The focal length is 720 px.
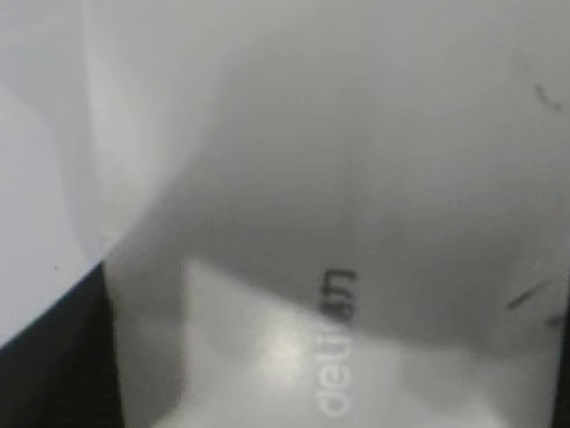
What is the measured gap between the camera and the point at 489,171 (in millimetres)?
88

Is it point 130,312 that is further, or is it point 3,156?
point 3,156

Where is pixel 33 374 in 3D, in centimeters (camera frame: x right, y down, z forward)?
(-2.8, 1.7, 8.5)

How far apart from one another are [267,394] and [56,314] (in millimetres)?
30

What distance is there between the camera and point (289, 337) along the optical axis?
0.10 metres

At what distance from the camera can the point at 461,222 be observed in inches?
3.56

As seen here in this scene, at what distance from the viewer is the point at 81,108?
0.15m

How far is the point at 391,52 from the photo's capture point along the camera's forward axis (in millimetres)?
84

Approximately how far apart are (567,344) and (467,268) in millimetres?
18

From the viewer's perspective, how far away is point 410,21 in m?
0.08

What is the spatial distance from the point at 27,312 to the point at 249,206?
96 millimetres

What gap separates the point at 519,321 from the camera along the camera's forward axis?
9.6 cm

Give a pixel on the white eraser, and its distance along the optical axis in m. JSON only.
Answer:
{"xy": [338, 108], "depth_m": 0.087}

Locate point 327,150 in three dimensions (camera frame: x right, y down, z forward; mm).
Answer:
(5, -8, 88)

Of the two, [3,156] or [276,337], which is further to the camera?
[3,156]

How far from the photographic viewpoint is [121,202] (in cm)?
9.5

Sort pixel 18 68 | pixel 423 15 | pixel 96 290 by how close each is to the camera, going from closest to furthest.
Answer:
pixel 423 15 < pixel 96 290 < pixel 18 68

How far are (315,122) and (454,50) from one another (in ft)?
0.06
